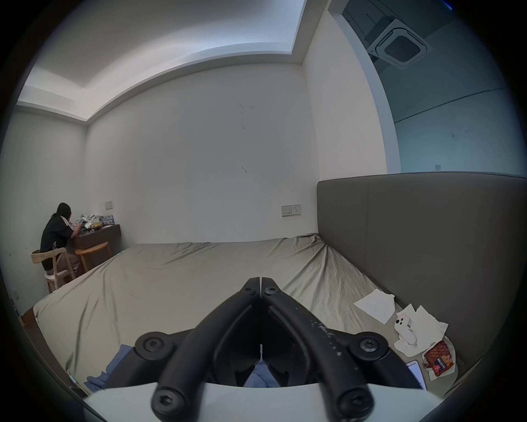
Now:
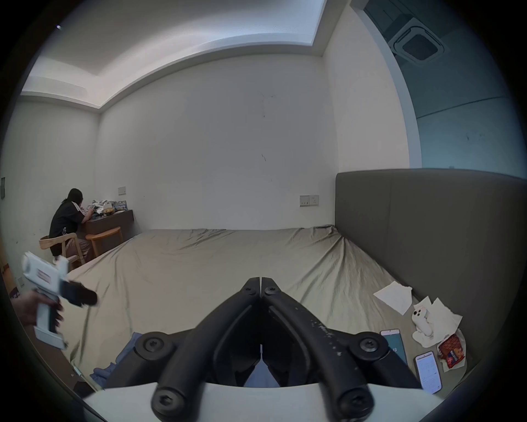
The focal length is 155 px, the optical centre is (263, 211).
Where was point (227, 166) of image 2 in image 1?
[209, 179]
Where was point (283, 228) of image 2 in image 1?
[267, 239]
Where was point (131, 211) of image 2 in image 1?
[118, 226]
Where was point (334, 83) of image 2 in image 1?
[313, 91]
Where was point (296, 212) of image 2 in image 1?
[278, 222]
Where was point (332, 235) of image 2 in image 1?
[315, 243]
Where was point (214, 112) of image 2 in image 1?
[195, 126]
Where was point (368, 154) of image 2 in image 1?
[346, 162]
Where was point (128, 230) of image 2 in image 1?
[115, 244]
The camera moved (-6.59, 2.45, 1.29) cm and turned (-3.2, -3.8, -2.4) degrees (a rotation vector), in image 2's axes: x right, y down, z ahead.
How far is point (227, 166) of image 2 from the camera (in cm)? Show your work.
Same point in image 1: (209, 179)
Lens distortion: small
Without the rotation = (209, 179) rotated by (3.2, 3.8, 2.4) degrees = (221, 169)
Shift in x = 221 - 227 = -6 px, too small to triangulate
Depth by eye ~ 132.5 cm
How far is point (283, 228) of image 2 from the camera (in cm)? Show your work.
Same point in image 1: (267, 239)
Lens distortion: small
Without the rotation = (267, 239) rotated by (3.2, 3.8, 2.4) degrees = (276, 231)
Shift in x = 276 - 283 = -7 px, too small to triangulate
Depth by eye ~ 140.9 cm
